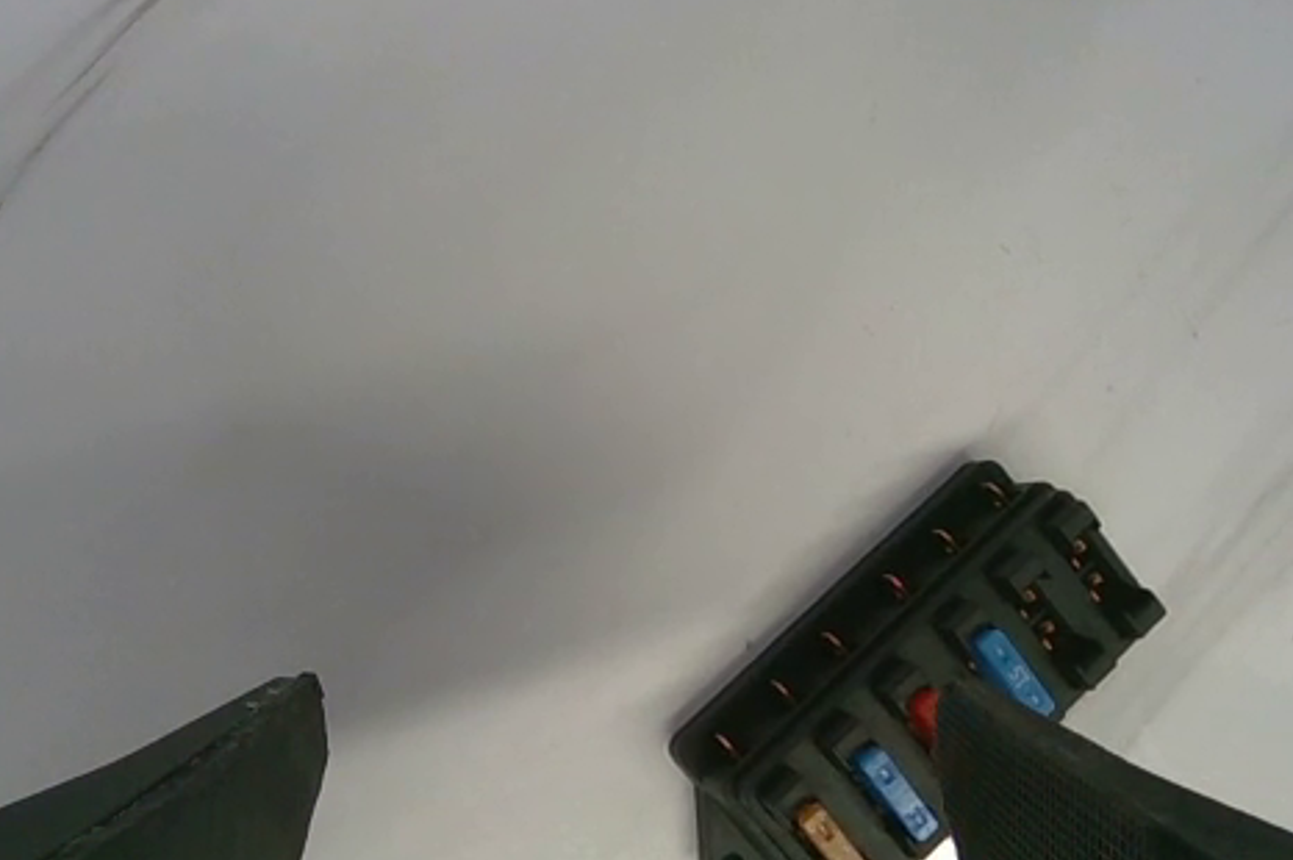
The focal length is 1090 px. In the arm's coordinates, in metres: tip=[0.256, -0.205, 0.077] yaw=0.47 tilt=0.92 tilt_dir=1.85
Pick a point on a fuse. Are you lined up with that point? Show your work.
Fuse: at (814, 819)
Where the gripper would land if lowered vertically: (508, 655)
Error right in the picture ≈ 0.050 m
Error up in the picture ≈ -0.028 m
Picture right, in the arm's axes = (cos(yaw), sin(yaw)) = (cos(0.47), sin(0.47)) = (0.892, 0.453)
Picture up, in the arm's axes = (-sin(yaw), cos(yaw)) = (-0.453, 0.892)
Move = error right × picture right + error up × picture up = 0.050 × (0.892, 0.453) + (-0.028) × (-0.453, 0.892) = (0.057, -0.002) m
New position = tip + move = (0.256, -0.205) + (0.057, -0.002) = (0.313, -0.207) m
Distance to move = √(0.057² + (-0.002)²) = 0.057 m
Lined up (within 0.02 m)? 0.057 ≥ 0.02, so no
